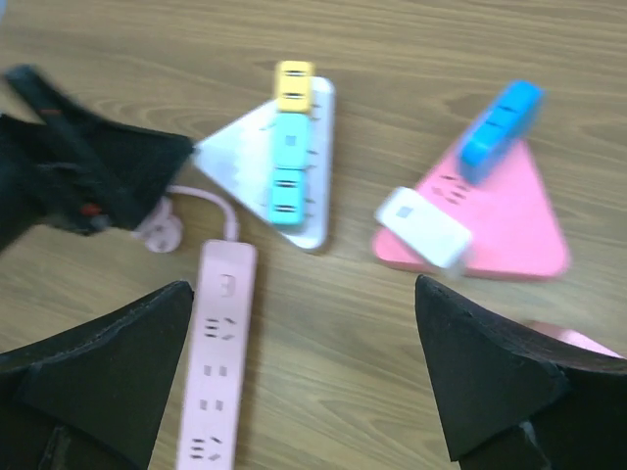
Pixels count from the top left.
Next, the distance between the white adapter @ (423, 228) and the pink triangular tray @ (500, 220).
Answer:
7.7 centimeters
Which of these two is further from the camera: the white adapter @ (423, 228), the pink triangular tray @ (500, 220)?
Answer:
the pink triangular tray
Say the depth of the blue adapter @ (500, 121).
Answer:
23.6 centimeters
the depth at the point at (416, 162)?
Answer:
33.6 centimeters
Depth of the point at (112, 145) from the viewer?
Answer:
22.8 centimeters
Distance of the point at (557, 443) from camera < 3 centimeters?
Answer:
nope
